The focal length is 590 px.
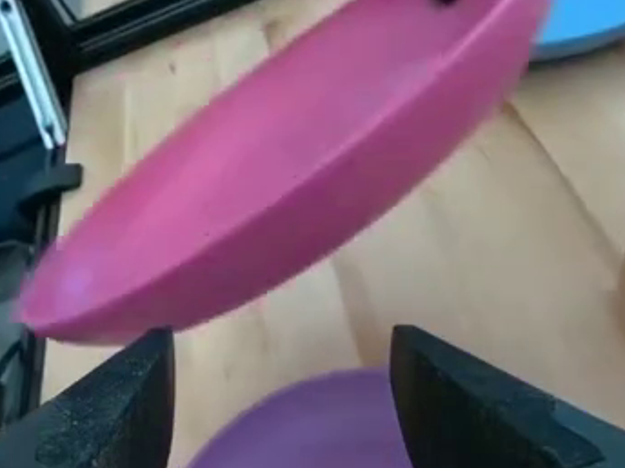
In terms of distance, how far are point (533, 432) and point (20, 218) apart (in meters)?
0.478

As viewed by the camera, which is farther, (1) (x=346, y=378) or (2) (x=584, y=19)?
(2) (x=584, y=19)

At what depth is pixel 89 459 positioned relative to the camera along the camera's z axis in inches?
2.26

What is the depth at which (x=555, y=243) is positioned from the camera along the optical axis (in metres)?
0.331

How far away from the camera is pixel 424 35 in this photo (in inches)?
9.82

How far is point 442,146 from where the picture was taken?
0.141 m

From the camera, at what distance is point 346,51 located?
0.283 m

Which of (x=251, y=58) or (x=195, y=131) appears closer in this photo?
(x=195, y=131)

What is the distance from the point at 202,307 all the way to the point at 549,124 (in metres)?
0.305

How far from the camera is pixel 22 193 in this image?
18.30 inches

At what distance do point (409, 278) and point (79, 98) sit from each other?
384mm

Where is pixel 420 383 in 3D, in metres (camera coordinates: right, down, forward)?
(0.017, 0.024, 0.095)

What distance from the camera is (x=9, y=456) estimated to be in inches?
2.21

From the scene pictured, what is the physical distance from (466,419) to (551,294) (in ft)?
0.825

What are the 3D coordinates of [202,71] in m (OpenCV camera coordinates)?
(-0.099, -0.144, 0.520)

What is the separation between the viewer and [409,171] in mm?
137

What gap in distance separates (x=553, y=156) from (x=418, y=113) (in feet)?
0.860

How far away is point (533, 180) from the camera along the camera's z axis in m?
0.360

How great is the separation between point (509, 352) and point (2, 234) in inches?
35.00

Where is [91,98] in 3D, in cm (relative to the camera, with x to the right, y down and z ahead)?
(-21.1, -13.0, 54.4)

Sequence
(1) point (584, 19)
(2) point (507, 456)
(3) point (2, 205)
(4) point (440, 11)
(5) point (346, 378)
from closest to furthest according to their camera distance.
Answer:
1. (2) point (507, 456)
2. (4) point (440, 11)
3. (5) point (346, 378)
4. (1) point (584, 19)
5. (3) point (2, 205)

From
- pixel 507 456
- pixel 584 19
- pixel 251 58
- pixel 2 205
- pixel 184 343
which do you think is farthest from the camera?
pixel 2 205

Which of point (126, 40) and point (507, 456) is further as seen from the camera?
point (126, 40)
